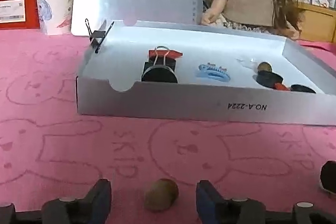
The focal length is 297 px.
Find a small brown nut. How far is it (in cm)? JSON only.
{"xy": [161, 200], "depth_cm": 16.5}
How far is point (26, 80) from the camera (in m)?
0.303
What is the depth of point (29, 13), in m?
0.494
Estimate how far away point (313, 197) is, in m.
0.181
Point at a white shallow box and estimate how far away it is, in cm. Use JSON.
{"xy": [220, 107], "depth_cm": 25.1}
